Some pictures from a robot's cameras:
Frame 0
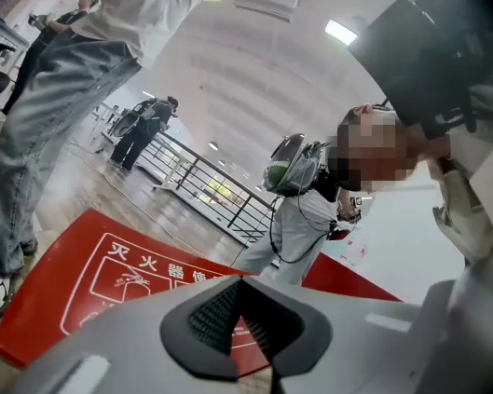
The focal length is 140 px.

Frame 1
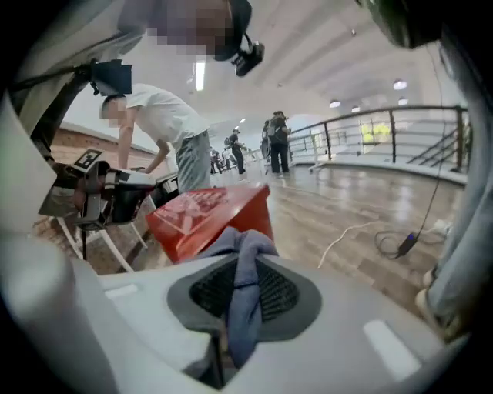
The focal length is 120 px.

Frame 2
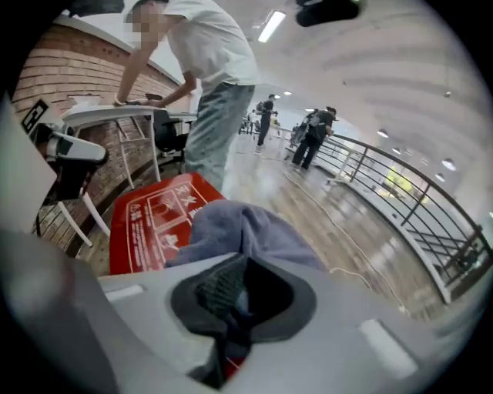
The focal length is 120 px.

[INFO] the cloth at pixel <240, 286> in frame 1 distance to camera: 0.3 feet
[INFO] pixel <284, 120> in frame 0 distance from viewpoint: 11.9 feet
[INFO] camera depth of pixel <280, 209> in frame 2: 3.6 feet
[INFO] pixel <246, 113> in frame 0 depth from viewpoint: 12.7 feet
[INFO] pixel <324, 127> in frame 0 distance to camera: 10.5 feet
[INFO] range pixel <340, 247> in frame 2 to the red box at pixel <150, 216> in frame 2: 3.9 feet
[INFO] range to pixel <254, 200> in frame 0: 10.1 feet
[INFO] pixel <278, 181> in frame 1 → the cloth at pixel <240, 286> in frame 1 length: 7.4 feet
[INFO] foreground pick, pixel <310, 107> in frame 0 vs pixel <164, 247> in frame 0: Pixel <164, 247> in frame 0
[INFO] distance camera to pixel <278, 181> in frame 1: 7.3 feet
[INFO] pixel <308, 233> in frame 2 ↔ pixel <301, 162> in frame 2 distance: 6.3 feet
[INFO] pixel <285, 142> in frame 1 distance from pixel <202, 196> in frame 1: 8.4 feet
